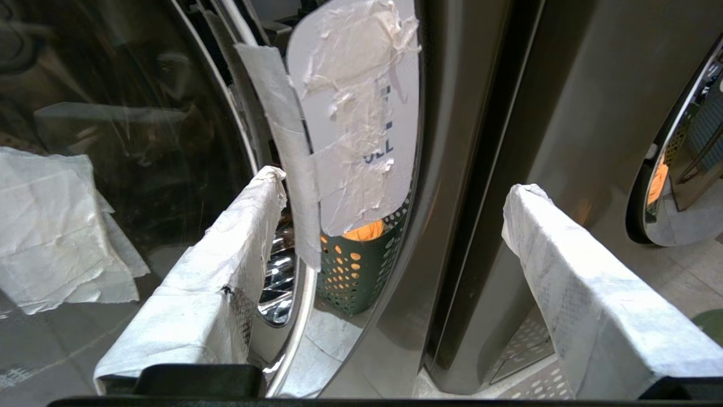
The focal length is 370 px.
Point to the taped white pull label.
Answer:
(361,113)

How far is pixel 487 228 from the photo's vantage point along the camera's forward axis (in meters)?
0.27

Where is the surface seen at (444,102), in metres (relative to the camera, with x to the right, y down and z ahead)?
(0.039, -0.047, 0.168)

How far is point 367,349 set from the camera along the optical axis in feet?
0.95

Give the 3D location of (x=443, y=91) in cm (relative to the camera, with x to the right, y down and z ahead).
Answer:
(3.7, -5.0, 16.3)

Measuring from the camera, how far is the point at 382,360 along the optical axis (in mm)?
326

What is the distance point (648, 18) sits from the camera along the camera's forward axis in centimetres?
17.0

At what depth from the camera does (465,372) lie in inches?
18.44

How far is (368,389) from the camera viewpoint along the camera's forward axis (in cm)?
34.6

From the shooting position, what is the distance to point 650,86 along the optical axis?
0.671ft

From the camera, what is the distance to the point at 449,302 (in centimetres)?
34.8
